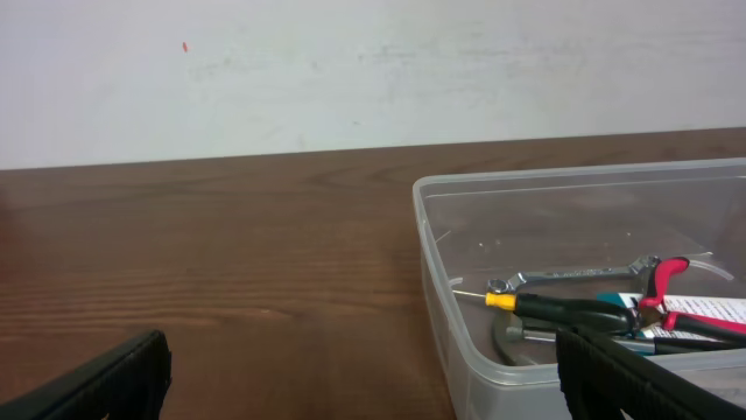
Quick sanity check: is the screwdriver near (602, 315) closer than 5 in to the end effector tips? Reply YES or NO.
NO

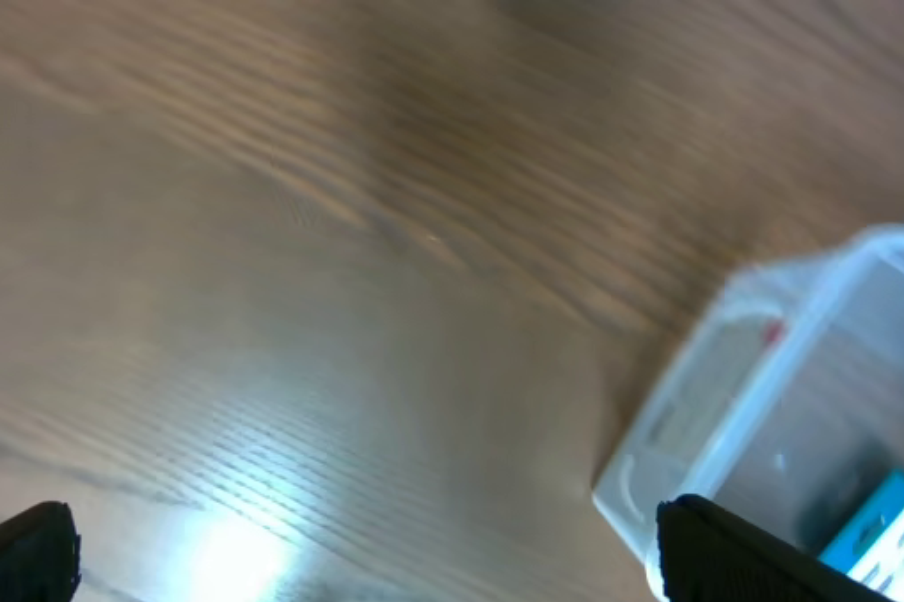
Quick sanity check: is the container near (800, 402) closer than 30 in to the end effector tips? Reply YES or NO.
YES

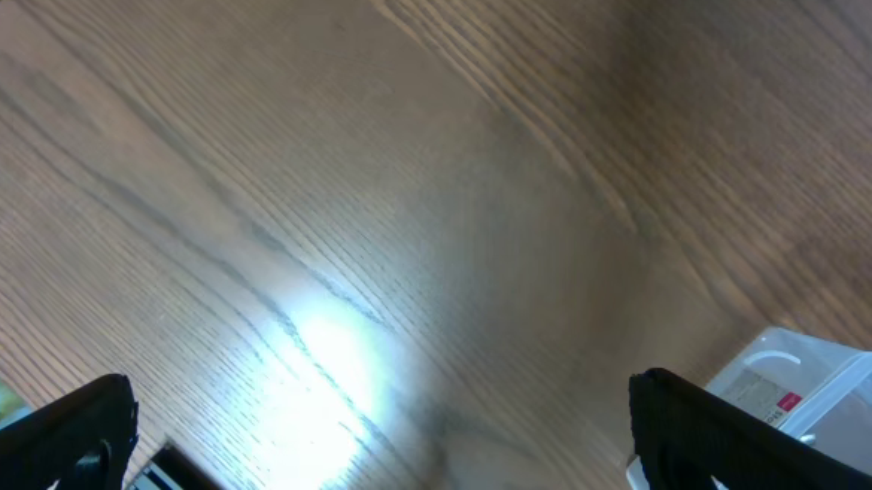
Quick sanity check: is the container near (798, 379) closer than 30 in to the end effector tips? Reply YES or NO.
YES

